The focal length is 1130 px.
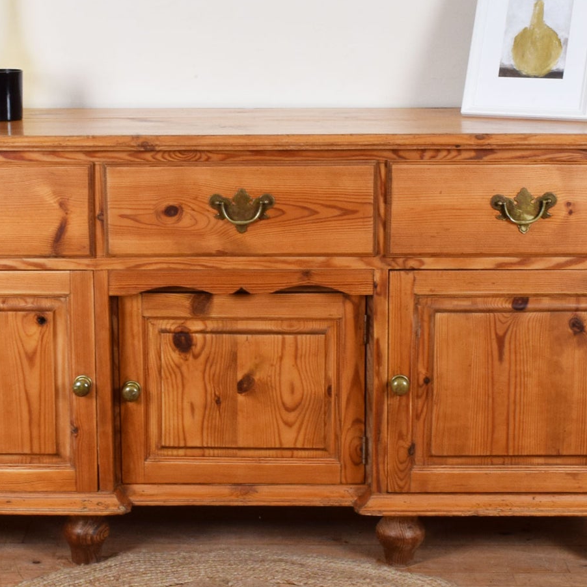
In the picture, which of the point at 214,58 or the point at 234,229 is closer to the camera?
the point at 234,229

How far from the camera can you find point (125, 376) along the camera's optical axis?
221cm

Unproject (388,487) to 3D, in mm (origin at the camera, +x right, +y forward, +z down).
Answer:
(187, 2237, 382)

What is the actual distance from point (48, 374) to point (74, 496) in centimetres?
25

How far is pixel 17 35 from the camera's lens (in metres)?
2.50

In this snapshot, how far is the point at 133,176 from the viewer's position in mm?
2096

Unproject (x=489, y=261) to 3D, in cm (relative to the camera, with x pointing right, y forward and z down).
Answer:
(37, 215, -6)

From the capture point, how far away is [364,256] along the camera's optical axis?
2148mm

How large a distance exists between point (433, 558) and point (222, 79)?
114 cm

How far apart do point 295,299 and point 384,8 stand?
2.47 ft

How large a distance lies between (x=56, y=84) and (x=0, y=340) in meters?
0.68

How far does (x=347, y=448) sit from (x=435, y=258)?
0.42 meters

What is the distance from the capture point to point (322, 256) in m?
2.14

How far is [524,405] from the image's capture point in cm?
221

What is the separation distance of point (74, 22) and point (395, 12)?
72 centimetres

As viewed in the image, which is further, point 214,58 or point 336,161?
point 214,58

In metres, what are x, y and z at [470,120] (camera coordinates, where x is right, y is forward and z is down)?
(0.36, 2.32, -0.35)

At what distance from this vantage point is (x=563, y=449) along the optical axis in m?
2.23

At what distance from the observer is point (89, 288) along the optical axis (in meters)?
2.14

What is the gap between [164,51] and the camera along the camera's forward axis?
2.52 metres
